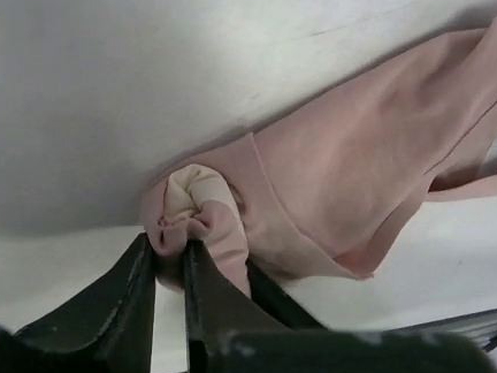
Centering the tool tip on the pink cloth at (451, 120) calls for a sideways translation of 4in to the right.
